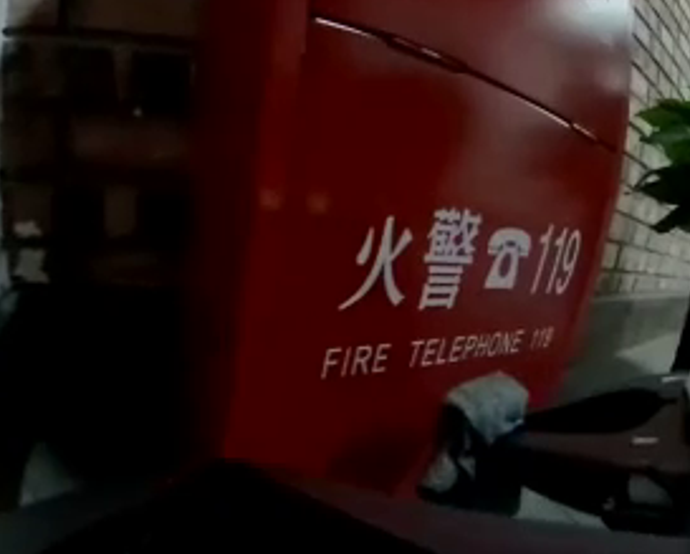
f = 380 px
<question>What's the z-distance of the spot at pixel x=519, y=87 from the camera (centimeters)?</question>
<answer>22.0 centimeters.</answer>
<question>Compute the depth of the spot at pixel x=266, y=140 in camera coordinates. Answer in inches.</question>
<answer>5.8 inches.</answer>
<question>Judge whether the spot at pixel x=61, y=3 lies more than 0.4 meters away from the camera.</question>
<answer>No.</answer>
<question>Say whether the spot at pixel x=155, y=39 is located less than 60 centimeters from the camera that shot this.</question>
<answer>Yes.</answer>
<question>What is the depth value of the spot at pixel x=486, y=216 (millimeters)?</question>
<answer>235 millimeters.</answer>
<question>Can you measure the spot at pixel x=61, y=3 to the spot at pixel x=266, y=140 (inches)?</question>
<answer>10.2 inches.</answer>
